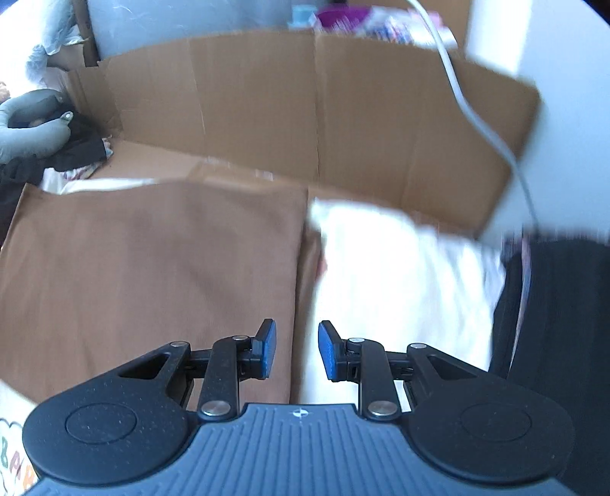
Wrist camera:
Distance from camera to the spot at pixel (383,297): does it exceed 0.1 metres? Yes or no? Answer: Yes.
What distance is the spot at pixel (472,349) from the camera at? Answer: The depth is 22.2 centimetres.
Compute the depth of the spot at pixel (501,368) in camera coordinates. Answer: It's roughly 14.9 centimetres from the lens.
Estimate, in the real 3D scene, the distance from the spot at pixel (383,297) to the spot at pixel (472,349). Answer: That's roughly 10.2 centimetres.
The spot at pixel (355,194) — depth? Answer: Approximately 36.1 centimetres.
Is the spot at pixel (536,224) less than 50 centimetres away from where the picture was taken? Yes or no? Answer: Yes.
